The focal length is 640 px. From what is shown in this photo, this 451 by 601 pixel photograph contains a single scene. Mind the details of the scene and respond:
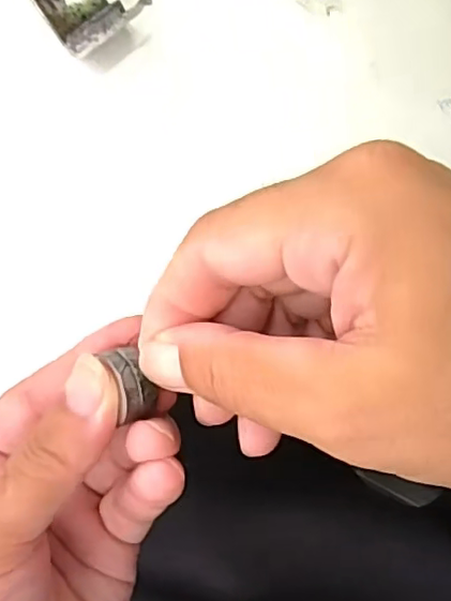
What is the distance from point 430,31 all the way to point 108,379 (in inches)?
7.30

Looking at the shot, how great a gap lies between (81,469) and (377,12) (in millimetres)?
205

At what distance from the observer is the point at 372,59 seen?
25.9 cm

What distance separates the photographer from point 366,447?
137 millimetres

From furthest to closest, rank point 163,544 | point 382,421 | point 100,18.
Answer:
point 163,544 → point 100,18 → point 382,421

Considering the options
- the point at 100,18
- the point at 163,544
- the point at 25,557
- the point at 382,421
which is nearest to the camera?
the point at 382,421

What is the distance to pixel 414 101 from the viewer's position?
0.255 m

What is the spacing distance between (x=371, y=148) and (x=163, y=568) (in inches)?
11.27

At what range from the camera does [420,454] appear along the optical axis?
13.4cm

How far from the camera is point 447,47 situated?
0.838ft

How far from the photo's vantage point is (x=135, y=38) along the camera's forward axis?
10.68 inches

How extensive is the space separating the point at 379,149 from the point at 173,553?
285 mm

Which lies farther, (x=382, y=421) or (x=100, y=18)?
(x=100, y=18)

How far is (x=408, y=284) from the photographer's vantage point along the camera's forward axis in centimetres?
12.8

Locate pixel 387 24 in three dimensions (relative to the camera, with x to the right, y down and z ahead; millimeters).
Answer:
(64, -108, 260)

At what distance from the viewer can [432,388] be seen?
0.128m

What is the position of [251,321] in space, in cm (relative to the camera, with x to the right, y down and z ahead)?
(0.7, 0.6, 18.5)

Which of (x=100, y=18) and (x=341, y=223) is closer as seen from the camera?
(x=341, y=223)

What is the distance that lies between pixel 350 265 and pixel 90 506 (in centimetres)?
13.3

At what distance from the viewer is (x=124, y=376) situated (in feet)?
0.603

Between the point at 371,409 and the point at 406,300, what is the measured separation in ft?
0.081

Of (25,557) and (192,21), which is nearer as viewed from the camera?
(25,557)

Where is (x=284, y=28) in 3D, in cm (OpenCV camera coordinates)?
(2.4, -10.9, 26.8)
